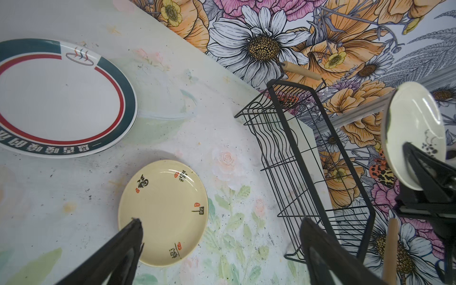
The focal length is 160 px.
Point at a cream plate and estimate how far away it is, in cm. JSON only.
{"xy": [163, 196], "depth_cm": 28.2}
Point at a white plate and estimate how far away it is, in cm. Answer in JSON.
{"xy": [68, 105], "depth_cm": 23.9}
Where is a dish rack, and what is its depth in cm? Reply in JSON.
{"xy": [292, 97], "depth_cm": 70.4}
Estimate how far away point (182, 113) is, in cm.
39.2
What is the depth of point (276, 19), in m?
0.45
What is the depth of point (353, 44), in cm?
50.1
